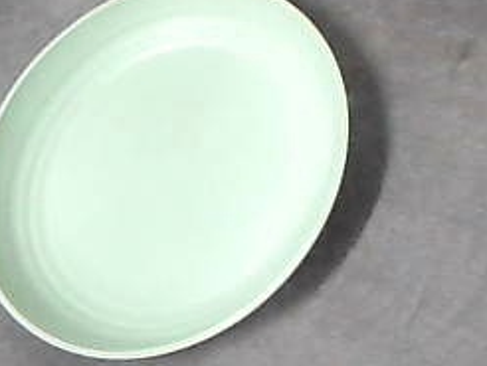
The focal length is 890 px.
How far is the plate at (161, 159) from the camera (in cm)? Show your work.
True size ≈ 19.7 cm
Edge pixels: (37, 333), (286, 0)
Size in pixels = sqrt((286 - 37)^2 + (333 - 0)^2) = 416 px
Depth = focal length * true size / size in pixels = 890 * 19.7 / 416 = 42.1 cm
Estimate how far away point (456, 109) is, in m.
0.397
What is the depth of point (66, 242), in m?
0.451
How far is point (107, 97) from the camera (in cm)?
47.3
